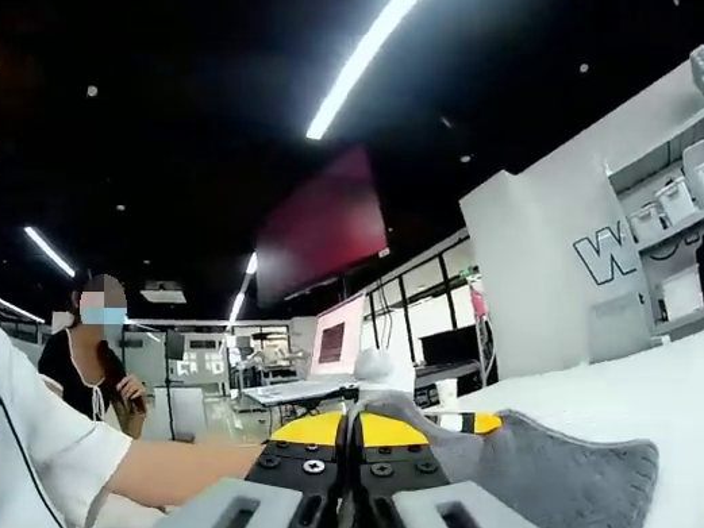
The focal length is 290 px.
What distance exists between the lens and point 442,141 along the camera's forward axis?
238.2cm

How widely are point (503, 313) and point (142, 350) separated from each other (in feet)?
24.294

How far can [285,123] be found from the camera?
2092 mm

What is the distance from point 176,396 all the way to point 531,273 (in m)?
4.444

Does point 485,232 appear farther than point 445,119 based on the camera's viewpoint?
Yes

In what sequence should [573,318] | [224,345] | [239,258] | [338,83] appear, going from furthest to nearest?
[224,345], [239,258], [573,318], [338,83]

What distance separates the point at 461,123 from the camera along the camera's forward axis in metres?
2.171

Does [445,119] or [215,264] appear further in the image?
[215,264]

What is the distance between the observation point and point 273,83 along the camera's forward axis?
170.4 cm

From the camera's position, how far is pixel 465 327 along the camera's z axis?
3.341 m

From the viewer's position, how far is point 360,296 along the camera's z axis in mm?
797

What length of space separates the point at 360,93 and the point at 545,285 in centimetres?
228.6

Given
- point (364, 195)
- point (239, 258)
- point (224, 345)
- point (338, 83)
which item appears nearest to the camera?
point (364, 195)

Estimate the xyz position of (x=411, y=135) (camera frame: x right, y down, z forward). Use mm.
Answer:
(535, -1155, 2336)

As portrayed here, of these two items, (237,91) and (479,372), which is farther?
(479,372)

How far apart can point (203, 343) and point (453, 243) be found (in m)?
5.585

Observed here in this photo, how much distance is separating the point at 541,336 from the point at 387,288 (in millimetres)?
3441

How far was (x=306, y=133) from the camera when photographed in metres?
1.953

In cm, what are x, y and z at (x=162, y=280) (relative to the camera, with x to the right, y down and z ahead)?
(-342.0, 23.9, 434.2)

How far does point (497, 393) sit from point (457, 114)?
2194mm

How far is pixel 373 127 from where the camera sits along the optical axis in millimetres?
2236

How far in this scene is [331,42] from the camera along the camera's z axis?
1.467 meters

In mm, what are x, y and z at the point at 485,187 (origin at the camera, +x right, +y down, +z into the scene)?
(1478, -869, 2834)
